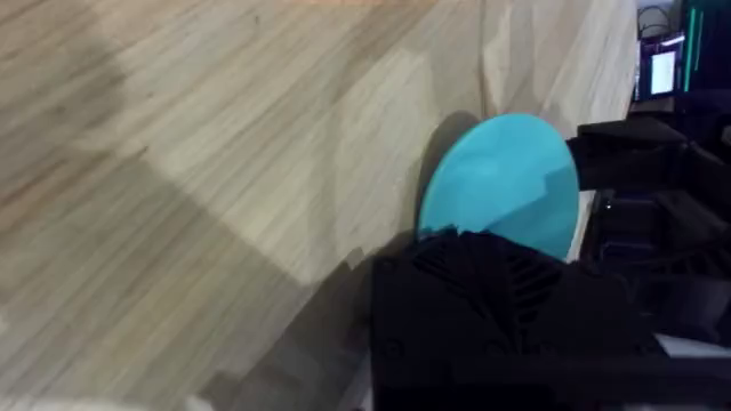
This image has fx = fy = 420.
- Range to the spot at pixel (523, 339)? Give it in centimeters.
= 12.7
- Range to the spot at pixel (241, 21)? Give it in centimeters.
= 11.4
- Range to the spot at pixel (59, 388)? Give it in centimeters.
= 8.6
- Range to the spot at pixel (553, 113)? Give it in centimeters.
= 37.9
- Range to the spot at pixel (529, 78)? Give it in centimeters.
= 31.7
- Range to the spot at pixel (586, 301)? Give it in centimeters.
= 13.9
